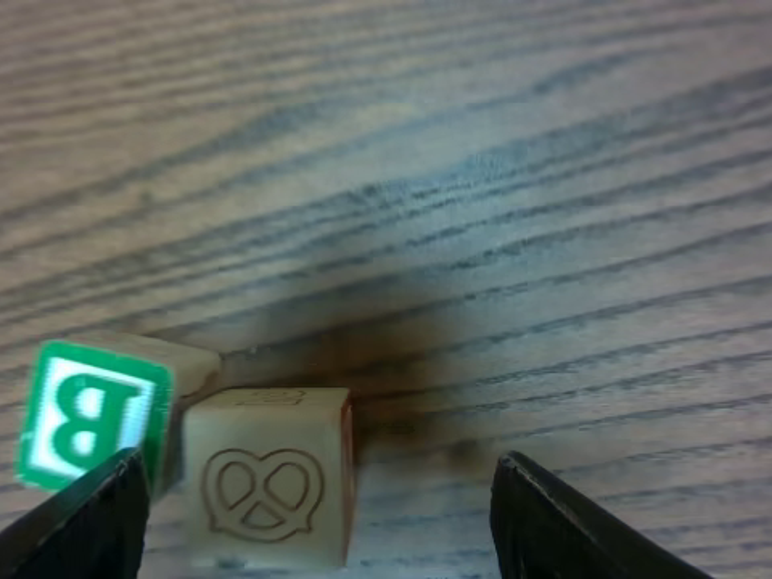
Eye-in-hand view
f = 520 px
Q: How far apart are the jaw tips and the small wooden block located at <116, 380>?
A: The gap is 0.043 m.
